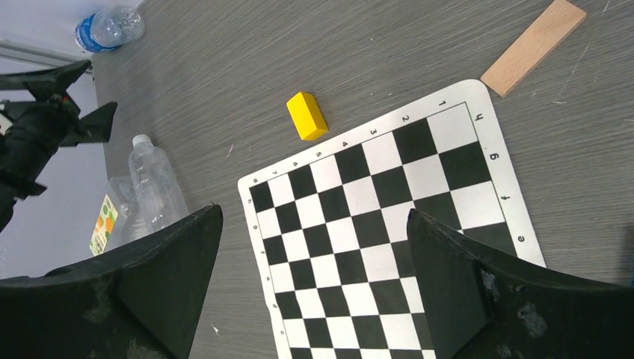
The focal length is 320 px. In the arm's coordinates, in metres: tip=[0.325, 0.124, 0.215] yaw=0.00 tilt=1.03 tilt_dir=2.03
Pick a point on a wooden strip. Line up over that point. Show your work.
Wooden strip: at (532, 46)
Spot straight below the gripper: (439, 197)
Gap right in the image ≈ 0.075 m
Gap up in the image ≈ 0.123 m
Image right, in the arm's axes = (cos(yaw), sin(yaw)) = (cos(0.00), sin(0.00)) = (1.000, 0.000)
Image up, in the arm's axes = (-sin(yaw), cos(yaw)) = (0.000, 1.000)
Move = gap right * image right + gap up * image up = 0.075 * (1.000, 0.000) + 0.123 * (0.000, 1.000) = (0.075, 0.123) m
Target = tip + move = (0.325, 0.124) + (0.075, 0.123) = (0.400, 0.247) m
Length of the move = sqrt(0.075^2 + 0.123^2) = 0.144 m
Already lined up (within 0.02 m)? 0.144 >= 0.02, so no
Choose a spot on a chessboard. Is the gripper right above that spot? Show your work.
Chessboard: at (389, 224)
Spot straight below the gripper: (439, 197)
Gap right in the image ≈ -0.052 m
Gap up in the image ≈ -0.030 m
Image right, in the arm's axes = (cos(yaw), sin(yaw)) = (cos(0.00), sin(0.00)) = (1.000, 0.000)
Image up, in the arm's axes = (-sin(yaw), cos(yaw)) = (0.000, 1.000)
Move = gap right * image right + gap up * image up = -0.052 * (1.000, 0.000) + (-0.030) * (0.000, 1.000) = (-0.052, -0.030) m
Target = tip + move = (0.325, 0.124) + (-0.052, -0.030) = (0.273, 0.094) m
Length of the move = sqrt((-0.052)^2 + (-0.030)^2) = 0.060 m
Lined up (within 0.02 m)? 0.060 >= 0.02, so no
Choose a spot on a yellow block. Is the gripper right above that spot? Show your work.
Yellow block: at (306, 116)
Spot straight below the gripper: (439, 197)
Gap right in the image ≈ -0.138 m
Gap up in the image ≈ 0.088 m
Image right, in the arm's axes = (cos(yaw), sin(yaw)) = (cos(0.00), sin(0.00)) = (1.000, 0.000)
Image up, in the arm's axes = (-sin(yaw), cos(yaw)) = (0.000, 1.000)
Move = gap right * image right + gap up * image up = -0.138 * (1.000, 0.000) + 0.088 * (0.000, 1.000) = (-0.138, 0.088) m
Target = tip + move = (0.325, 0.124) + (-0.138, 0.088) = (0.187, 0.212) m
Length of the move = sqrt((-0.138)^2 + 0.088^2) = 0.164 m
Lined up (within 0.02 m)? 0.164 >= 0.02, so no
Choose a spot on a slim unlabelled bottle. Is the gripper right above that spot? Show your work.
Slim unlabelled bottle: at (159, 191)
Spot straight below the gripper: (439, 197)
Gap right in the image ≈ -0.411 m
Gap up in the image ≈ -0.004 m
Image right, in the arm's axes = (cos(yaw), sin(yaw)) = (cos(0.00), sin(0.00)) = (1.000, 0.000)
Image up, in the arm's axes = (-sin(yaw), cos(yaw)) = (0.000, 1.000)
Move = gap right * image right + gap up * image up = -0.411 * (1.000, 0.000) + (-0.004) * (0.000, 1.000) = (-0.411, -0.004) m
Target = tip + move = (0.325, 0.124) + (-0.411, -0.004) = (-0.086, 0.120) m
Length of the move = sqrt((-0.411)^2 + (-0.004)^2) = 0.411 m
Lined up (within 0.02 m)? 0.411 >= 0.02, so no
